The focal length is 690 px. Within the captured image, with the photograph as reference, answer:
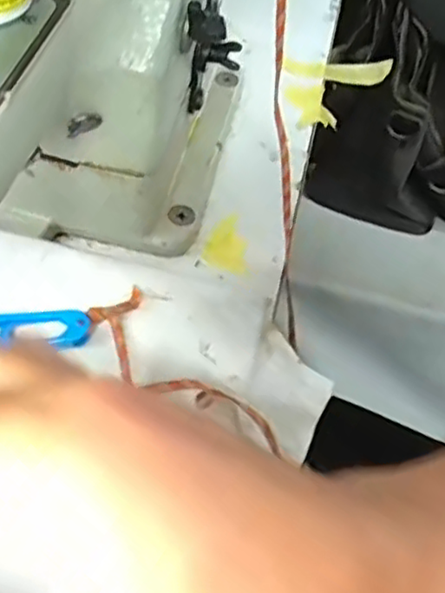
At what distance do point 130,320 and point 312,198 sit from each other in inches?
15.73

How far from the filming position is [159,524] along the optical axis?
12.1 centimetres

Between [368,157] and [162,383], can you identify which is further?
[368,157]

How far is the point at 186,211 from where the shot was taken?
0.397 meters

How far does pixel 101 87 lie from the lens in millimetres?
292

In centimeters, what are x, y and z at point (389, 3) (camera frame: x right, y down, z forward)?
(12.8, -22.6, 53.3)

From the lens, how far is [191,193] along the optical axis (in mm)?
407

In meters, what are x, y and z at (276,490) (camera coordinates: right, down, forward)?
(0.011, 0.039, 0.141)

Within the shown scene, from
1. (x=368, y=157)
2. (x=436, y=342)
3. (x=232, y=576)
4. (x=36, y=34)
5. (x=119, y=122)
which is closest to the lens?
(x=232, y=576)

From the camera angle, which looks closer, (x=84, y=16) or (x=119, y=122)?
(x=84, y=16)

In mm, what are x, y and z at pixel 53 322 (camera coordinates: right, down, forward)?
(-81, 12, 331)

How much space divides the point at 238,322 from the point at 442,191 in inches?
13.02

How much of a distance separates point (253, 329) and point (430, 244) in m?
0.386

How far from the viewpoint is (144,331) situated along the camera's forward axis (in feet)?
1.109

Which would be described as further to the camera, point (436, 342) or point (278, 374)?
point (436, 342)

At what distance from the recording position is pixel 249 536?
128 mm

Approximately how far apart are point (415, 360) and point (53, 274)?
0.457 m

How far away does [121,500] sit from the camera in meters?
0.121

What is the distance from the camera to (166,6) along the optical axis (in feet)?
0.907

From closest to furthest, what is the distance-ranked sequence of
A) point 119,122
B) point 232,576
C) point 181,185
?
point 232,576 < point 119,122 < point 181,185

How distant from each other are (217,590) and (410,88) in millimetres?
504

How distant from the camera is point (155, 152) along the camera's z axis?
34.2 cm

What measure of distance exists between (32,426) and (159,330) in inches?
8.44
